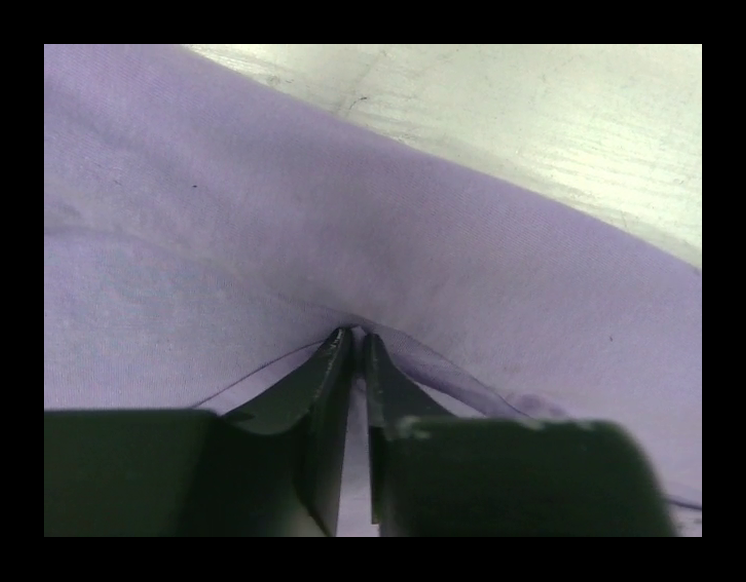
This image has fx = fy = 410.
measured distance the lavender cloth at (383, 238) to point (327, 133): 0.038 metres
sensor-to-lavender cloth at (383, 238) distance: 0.136 metres
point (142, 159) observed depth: 0.119 metres
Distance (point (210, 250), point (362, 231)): 0.050 metres
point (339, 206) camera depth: 0.131 metres
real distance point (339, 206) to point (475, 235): 0.048 metres
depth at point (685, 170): 0.145 metres
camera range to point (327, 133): 0.124 metres
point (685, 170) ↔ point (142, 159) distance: 0.184 metres
